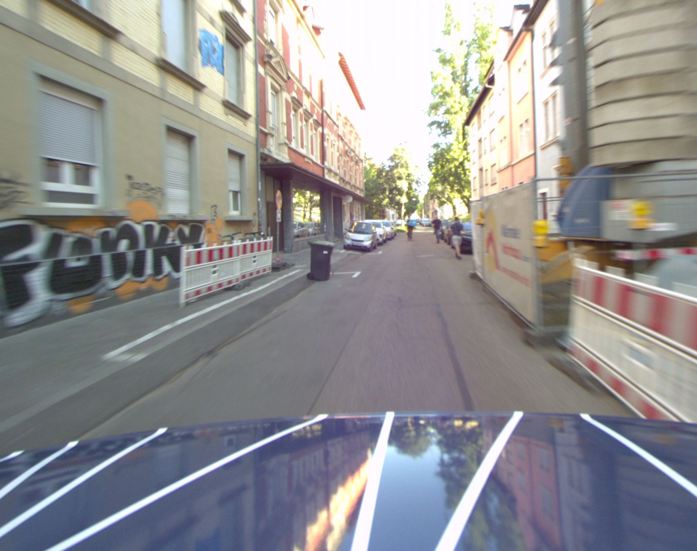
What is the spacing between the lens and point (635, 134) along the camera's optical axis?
4.32m

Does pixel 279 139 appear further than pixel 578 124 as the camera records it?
Yes

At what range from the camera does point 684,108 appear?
402 centimetres

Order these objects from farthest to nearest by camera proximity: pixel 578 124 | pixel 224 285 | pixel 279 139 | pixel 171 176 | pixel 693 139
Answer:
1. pixel 279 139
2. pixel 171 176
3. pixel 224 285
4. pixel 578 124
5. pixel 693 139

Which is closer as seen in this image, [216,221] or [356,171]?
[216,221]

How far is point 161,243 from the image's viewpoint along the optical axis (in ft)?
29.2

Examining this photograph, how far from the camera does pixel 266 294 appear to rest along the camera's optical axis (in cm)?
930

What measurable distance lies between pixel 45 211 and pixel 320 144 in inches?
698

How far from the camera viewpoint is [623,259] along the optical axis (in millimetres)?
5742

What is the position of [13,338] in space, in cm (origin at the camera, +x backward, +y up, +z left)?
(-586, -79, 446)

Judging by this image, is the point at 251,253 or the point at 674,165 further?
the point at 251,253

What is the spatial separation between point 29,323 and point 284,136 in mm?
12231

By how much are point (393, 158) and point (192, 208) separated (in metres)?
38.8

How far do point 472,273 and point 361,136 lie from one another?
108 ft

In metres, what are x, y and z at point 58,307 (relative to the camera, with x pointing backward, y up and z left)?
(-6.51, -0.43, 4.38)

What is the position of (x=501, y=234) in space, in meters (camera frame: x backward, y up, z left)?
(-5.98, 0.68, -2.55)

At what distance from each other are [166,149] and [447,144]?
46.8 m

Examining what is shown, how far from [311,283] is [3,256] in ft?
19.9

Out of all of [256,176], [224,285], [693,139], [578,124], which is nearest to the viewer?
[693,139]

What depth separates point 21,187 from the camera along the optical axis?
5.91m

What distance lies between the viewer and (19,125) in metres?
5.80

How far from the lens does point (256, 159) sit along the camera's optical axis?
13.7m

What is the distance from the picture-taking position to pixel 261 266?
10588 millimetres
